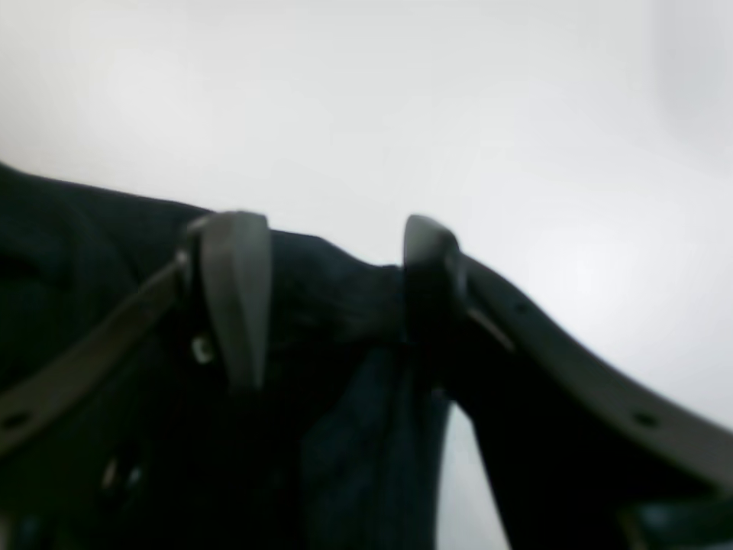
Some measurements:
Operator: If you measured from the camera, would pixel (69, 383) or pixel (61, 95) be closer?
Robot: pixel (69, 383)
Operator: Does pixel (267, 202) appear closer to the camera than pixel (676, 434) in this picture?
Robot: no
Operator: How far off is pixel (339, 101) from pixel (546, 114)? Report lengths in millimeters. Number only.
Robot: 95
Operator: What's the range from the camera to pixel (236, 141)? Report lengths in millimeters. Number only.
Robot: 178
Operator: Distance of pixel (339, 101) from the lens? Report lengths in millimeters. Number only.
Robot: 186
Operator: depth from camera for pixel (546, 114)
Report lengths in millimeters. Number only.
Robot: 198
